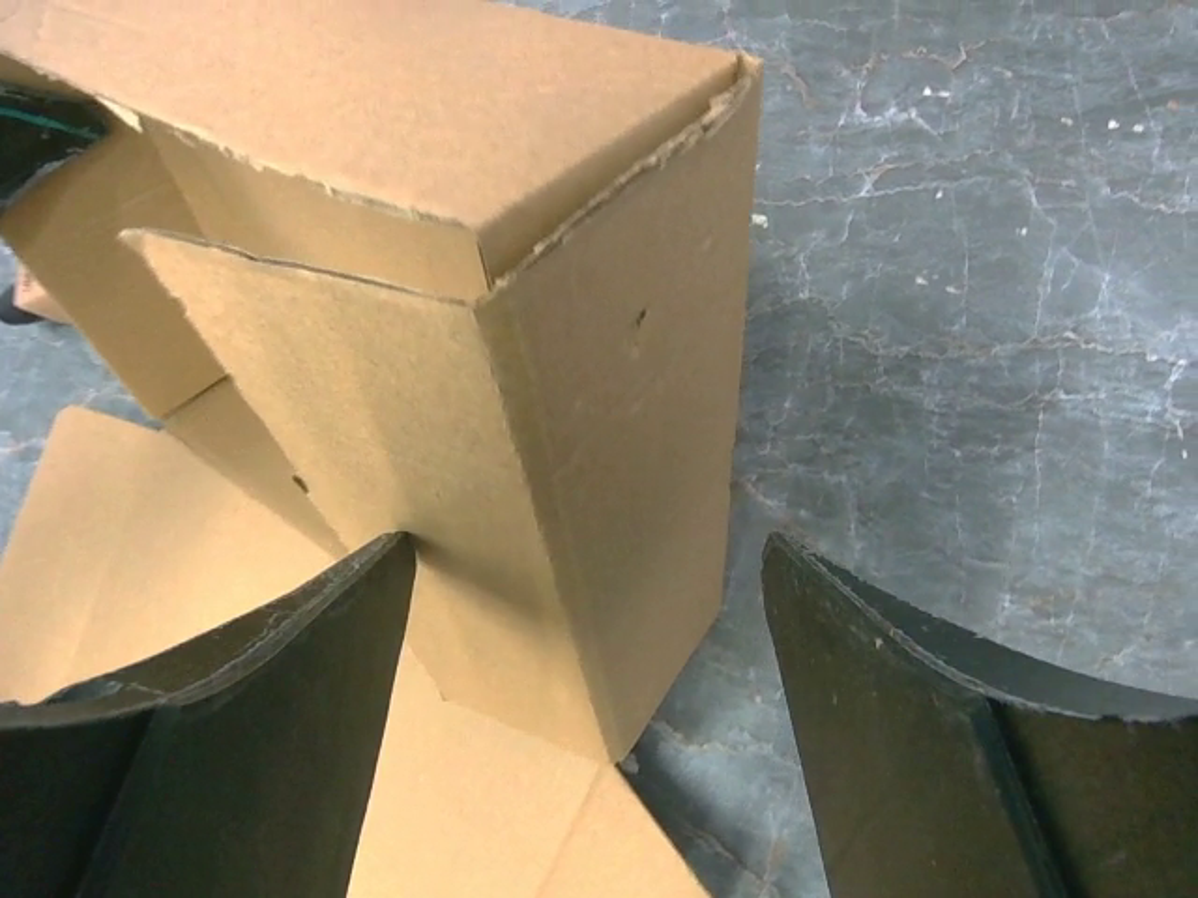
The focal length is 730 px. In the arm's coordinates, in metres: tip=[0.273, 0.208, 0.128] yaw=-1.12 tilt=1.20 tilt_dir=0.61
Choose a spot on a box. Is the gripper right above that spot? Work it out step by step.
Box: at (431, 300)
Going straight down, the gripper lands at: (586, 553)
Error right in the image ≈ 0.008 m (measured parallel to the ground, though from here the point appears left of the landing spot)
Error up in the image ≈ 0.019 m
Image right, in the arm's axes = (cos(yaw), sin(yaw)) = (cos(-1.12), sin(-1.12)) = (0.436, -0.900)
Image up, in the arm's axes = (-sin(yaw), cos(yaw)) = (0.900, 0.436)
Move = error right × image right + error up × image up = 0.008 × (0.436, -0.900) + 0.019 × (0.900, 0.436) = (0.021, 0.001) m
Target = tip + move = (0.273, 0.208) + (0.021, 0.001) = (0.294, 0.209) m
Length of the move = √(0.021² + 0.001²) = 0.021 m
Lined up (within 0.02 m)? 0.021 ≥ 0.02, so no
